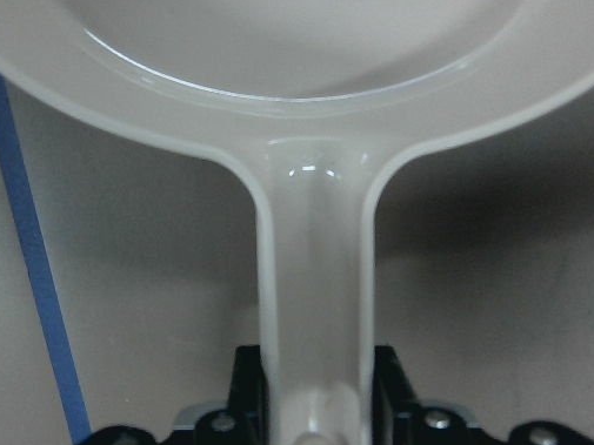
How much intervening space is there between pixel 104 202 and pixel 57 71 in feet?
0.229

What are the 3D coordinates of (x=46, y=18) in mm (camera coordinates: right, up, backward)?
(-77, 63, -168)

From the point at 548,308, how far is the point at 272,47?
14.7 cm

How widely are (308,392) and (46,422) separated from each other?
0.141 meters

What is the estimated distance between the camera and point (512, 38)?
0.596 ft

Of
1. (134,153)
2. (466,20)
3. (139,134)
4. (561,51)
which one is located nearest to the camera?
(139,134)

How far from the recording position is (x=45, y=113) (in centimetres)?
20.5

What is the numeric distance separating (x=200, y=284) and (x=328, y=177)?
0.090m

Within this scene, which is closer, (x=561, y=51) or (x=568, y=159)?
(x=561, y=51)

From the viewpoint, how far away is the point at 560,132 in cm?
20.7

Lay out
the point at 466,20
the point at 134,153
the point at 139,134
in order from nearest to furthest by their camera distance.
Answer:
the point at 139,134 < the point at 466,20 < the point at 134,153

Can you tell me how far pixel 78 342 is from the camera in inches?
8.85

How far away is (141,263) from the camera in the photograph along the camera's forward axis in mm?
217

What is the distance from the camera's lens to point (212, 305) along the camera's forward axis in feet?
0.726

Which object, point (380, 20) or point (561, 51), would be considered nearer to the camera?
point (561, 51)

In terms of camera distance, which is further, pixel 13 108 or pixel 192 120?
pixel 13 108

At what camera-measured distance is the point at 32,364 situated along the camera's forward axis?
0.745 feet

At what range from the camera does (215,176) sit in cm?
21.0

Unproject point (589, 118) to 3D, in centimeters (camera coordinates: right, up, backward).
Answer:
(10.7, 3.8, -20.6)

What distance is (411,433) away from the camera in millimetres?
110

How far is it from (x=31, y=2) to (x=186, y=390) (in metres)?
0.155

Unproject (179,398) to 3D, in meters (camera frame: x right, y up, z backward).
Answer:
(-0.050, -0.075, -0.230)

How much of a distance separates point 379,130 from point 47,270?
0.146 m
